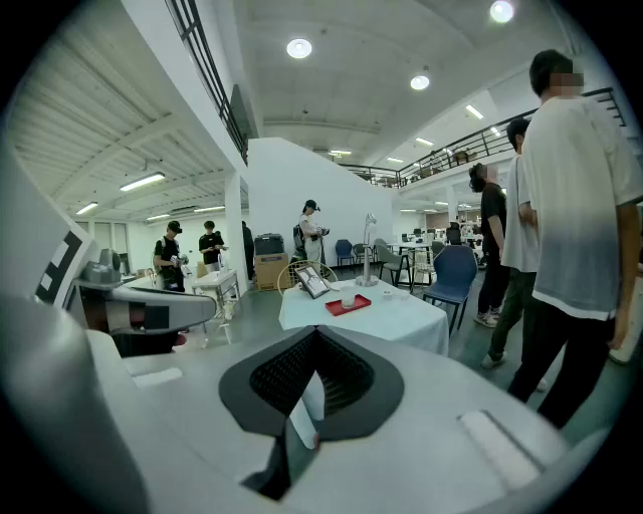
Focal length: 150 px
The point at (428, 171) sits four hundred one centimetres from the camera.
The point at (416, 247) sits two hundred ten centimetres from the camera.
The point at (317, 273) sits ninety-three centimetres from the camera.
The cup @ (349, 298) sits sixty-four centimetres from the camera.
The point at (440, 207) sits four hundred seventeen centimetres from the camera.
